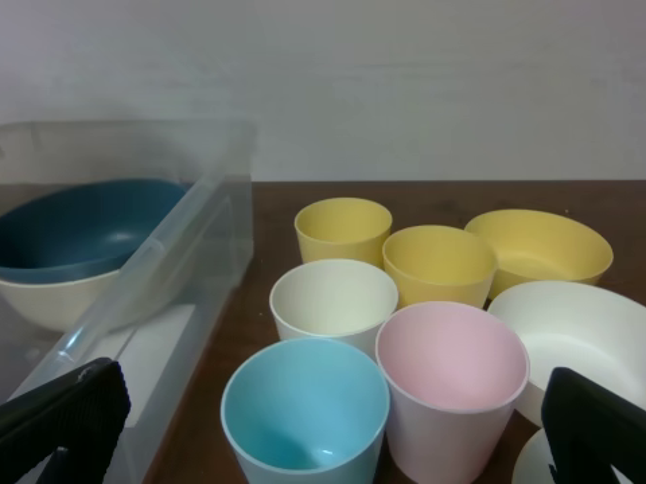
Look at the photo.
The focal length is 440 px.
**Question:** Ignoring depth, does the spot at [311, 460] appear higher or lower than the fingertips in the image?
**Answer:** Lower

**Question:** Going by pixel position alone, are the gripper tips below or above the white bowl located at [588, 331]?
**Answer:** Below

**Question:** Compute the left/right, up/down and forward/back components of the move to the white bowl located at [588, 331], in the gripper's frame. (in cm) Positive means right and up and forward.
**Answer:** +19.2, -12.4, +19.5

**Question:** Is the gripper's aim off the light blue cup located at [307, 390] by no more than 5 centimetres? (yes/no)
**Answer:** No

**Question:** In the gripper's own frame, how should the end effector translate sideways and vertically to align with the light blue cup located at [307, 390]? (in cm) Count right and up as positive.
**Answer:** -1.2, -10.7

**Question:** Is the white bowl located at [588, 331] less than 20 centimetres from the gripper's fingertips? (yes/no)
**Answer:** No

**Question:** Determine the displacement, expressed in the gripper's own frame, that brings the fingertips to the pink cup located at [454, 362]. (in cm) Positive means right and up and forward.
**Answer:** +7.4, -10.3, +13.5

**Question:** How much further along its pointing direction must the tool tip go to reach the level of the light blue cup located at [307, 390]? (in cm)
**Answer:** 11.5

